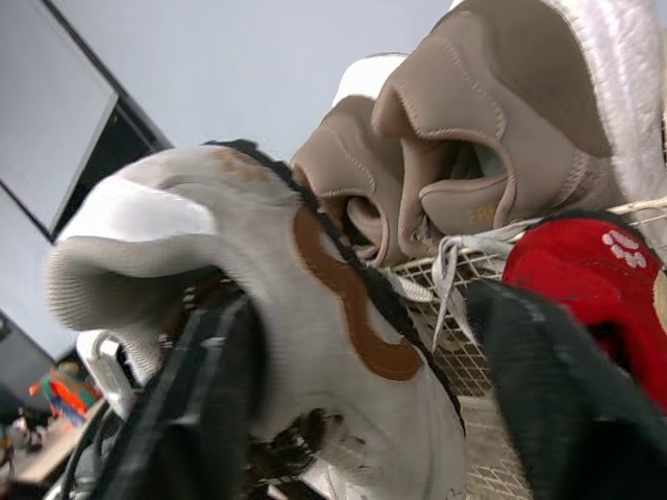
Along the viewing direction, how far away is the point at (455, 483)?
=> roughly 4.8 inches
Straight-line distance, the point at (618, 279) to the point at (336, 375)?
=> roughly 4.2 inches
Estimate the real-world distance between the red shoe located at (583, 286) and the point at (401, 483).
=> roughly 3.4 inches
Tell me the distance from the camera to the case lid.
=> not in this picture
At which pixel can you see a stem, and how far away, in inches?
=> not found
